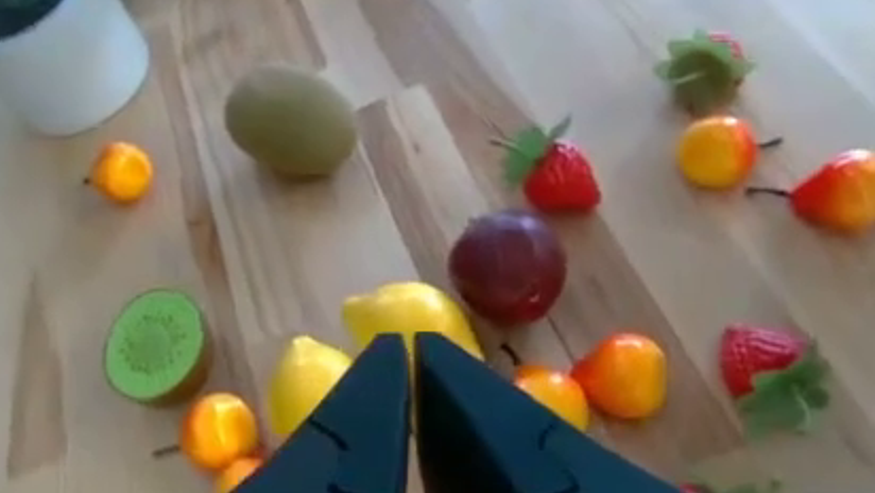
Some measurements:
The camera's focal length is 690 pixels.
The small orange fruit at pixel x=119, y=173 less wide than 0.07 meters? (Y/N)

Y

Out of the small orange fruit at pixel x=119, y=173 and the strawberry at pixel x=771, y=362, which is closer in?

the strawberry

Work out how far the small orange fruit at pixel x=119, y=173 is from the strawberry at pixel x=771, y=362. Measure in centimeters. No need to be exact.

31 centimeters

